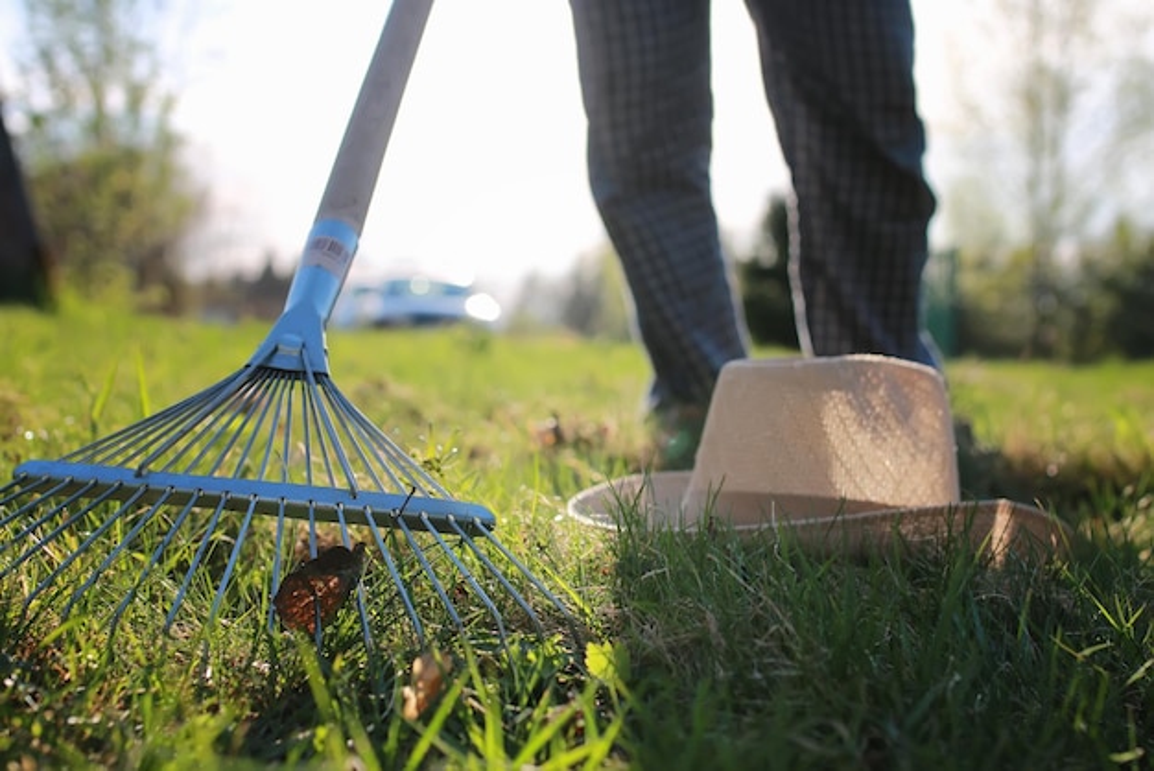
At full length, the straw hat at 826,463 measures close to 34.5 cm.
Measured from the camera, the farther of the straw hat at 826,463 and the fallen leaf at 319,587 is the straw hat.
